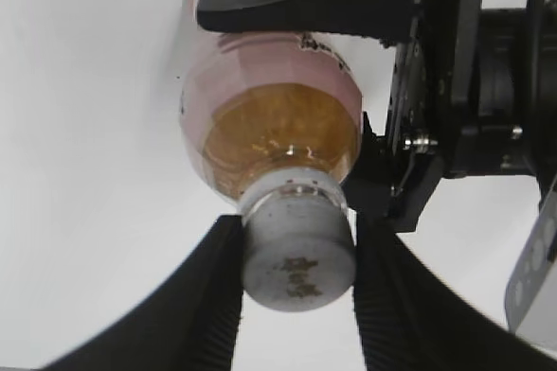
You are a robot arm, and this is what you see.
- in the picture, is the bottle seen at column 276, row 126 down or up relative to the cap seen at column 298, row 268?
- Up
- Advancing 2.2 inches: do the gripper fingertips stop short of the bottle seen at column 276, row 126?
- No
